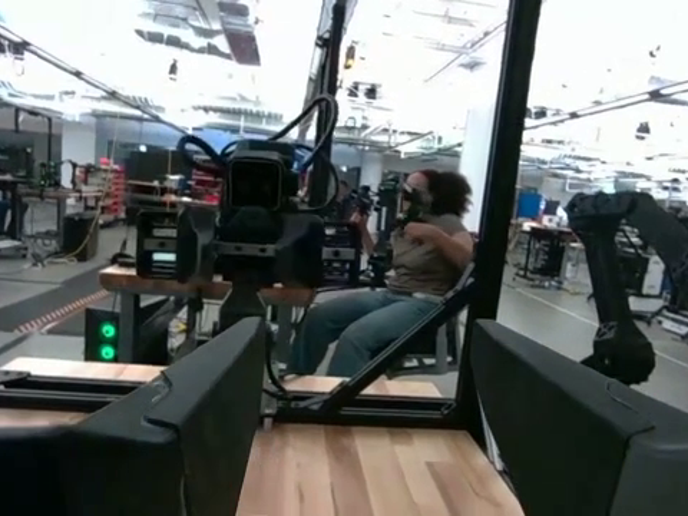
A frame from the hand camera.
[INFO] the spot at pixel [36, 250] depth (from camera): 489 cm.
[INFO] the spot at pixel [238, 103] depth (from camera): 509 cm.
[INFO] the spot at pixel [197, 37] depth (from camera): 482 cm.
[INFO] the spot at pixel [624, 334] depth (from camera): 73 cm.
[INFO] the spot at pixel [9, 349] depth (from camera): 280 cm.
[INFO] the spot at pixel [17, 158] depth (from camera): 496 cm.
